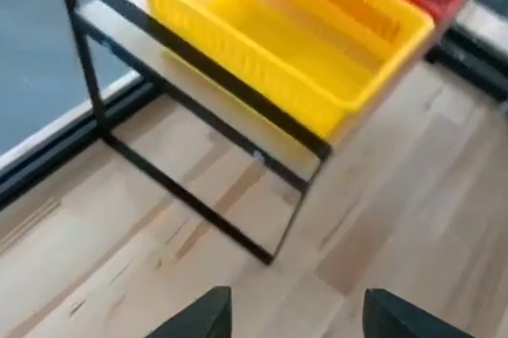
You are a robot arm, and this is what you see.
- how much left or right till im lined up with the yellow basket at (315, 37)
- Right 2.5 cm
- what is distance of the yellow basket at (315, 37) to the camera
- 32.7 cm
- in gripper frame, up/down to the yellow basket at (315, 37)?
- Up 7.8 cm
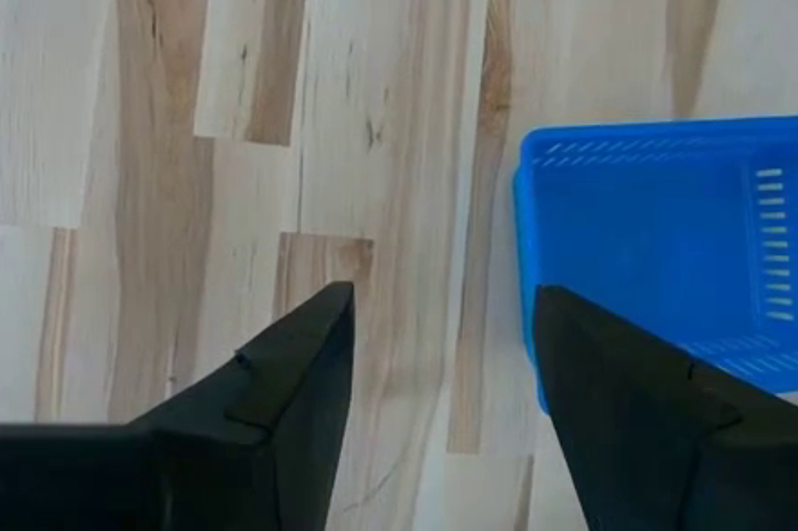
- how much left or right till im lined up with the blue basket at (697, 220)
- Right 14.0 cm
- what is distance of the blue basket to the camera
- 29.8 cm
